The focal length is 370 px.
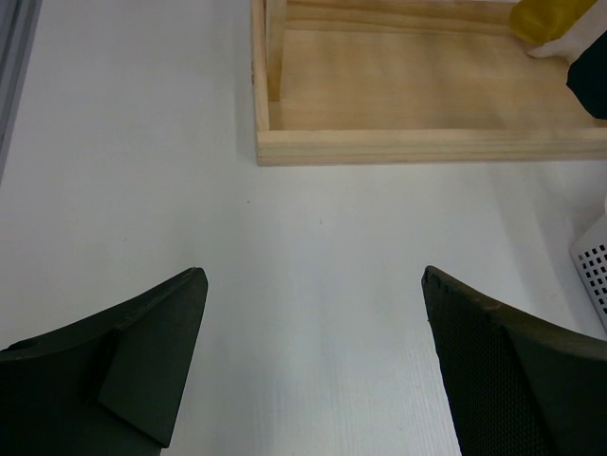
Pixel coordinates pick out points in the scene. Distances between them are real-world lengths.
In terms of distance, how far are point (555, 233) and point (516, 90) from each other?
22.0 centimetres

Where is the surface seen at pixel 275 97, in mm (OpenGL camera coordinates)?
(-42, 167, -472)

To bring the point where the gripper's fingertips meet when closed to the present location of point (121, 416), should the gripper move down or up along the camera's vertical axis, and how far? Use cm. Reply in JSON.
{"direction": "down", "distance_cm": 2.5}

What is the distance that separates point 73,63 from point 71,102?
62mm

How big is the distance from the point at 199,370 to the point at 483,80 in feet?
1.754

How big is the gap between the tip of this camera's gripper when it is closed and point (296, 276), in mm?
255

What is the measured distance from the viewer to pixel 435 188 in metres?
0.462

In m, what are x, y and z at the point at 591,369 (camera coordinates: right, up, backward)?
(0.044, -0.022, -0.057)

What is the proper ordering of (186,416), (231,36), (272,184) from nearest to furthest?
(186,416)
(272,184)
(231,36)

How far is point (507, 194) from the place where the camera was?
471 millimetres

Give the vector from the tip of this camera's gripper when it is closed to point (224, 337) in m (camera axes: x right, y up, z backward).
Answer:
(-0.085, -0.090, -0.222)

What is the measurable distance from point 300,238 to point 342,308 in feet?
0.293

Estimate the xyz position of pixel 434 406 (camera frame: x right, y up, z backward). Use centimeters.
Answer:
(12.7, -17.8, -36.9)

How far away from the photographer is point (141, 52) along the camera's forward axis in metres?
0.490

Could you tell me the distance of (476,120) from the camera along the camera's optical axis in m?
0.506

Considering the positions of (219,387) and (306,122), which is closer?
(219,387)

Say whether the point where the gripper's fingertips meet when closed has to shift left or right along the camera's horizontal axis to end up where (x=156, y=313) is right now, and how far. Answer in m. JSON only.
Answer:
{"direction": "left", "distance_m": 0.044}

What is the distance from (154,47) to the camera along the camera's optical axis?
0.495 m

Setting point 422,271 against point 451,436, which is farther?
point 422,271

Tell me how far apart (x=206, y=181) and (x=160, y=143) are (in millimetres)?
76

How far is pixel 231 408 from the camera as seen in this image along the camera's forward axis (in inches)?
13.74

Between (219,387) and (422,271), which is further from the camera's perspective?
(422,271)

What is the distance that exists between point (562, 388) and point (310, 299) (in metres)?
0.337

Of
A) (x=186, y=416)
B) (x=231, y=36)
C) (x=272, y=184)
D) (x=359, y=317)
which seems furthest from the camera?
(x=231, y=36)

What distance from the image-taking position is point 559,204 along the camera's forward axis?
1.554 ft

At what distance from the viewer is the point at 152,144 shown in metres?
0.441

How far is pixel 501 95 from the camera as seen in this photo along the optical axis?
52.8 cm
